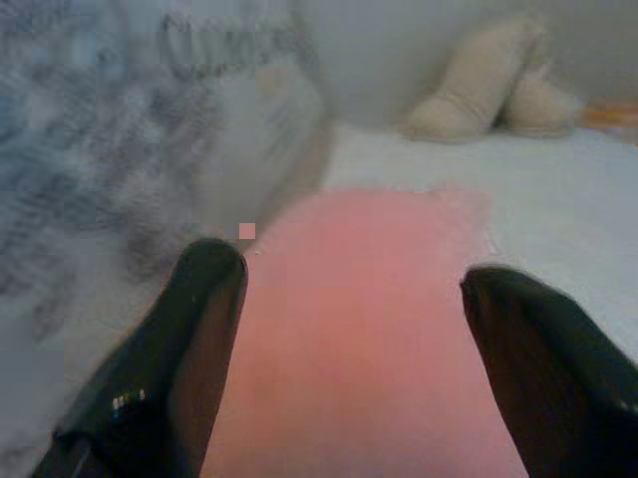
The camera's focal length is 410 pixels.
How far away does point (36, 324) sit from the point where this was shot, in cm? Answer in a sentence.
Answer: By my estimate, point (36, 324) is 22.4 cm from the camera.
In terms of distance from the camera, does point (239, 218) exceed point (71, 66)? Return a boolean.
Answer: true
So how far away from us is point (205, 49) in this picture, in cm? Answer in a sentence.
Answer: The scene depth at point (205, 49) is 51.4 cm.
